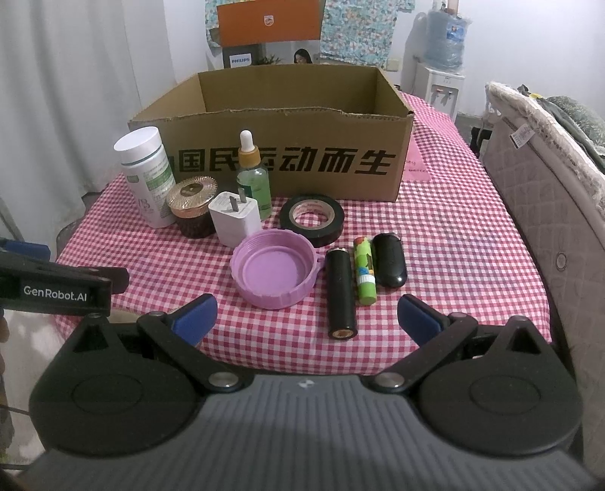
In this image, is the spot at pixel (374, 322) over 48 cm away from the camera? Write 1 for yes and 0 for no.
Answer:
0
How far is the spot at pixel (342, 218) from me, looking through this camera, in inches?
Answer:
11.2 in.
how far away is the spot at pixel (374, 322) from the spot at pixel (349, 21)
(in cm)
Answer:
191.4 cm.
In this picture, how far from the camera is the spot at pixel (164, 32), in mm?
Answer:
1061 mm.
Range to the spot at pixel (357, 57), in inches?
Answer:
63.6 in.
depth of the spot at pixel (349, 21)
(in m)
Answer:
1.446 m.
